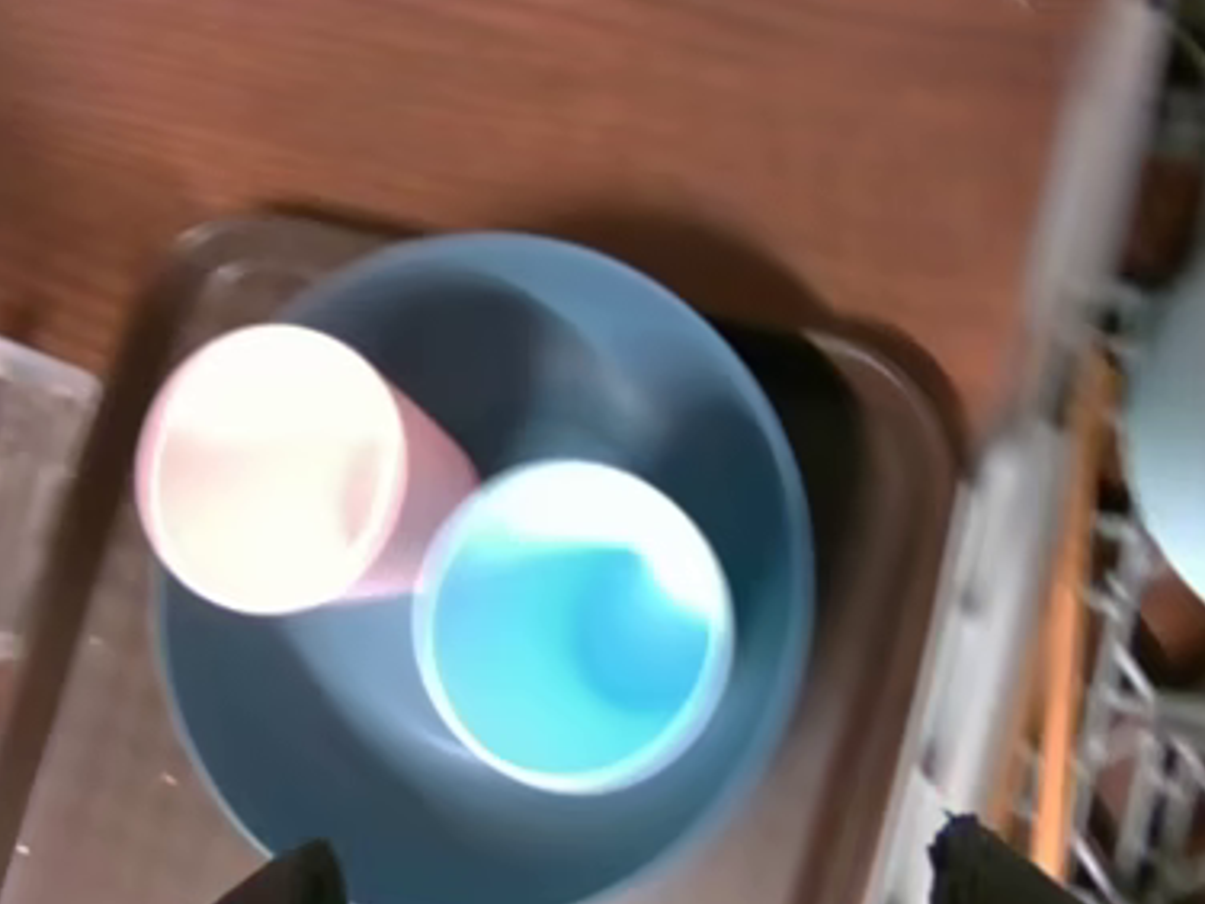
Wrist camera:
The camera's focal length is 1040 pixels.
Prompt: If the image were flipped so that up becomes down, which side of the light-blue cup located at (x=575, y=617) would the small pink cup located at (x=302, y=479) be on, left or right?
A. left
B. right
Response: A

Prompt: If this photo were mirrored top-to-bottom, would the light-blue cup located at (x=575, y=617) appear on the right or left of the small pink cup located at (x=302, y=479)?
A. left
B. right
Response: B

